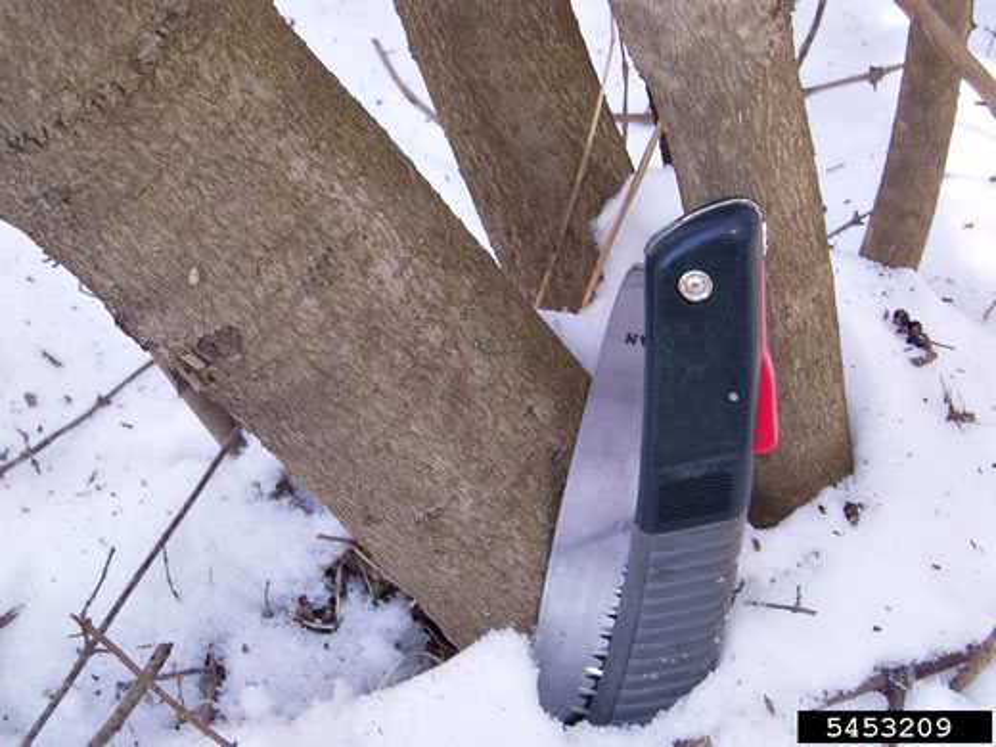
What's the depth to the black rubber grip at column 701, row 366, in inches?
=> The camera is 22.2 in from the black rubber grip at column 701, row 366.
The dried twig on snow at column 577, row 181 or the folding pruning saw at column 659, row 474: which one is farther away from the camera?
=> My answer is the dried twig on snow.
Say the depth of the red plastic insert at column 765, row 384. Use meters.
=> Approximately 0.590 m.
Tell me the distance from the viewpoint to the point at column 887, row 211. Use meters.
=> Close to 0.846 m.
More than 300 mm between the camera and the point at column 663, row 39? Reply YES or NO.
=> YES.
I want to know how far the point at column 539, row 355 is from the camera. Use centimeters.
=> The point at column 539, row 355 sits about 61.0 cm away.
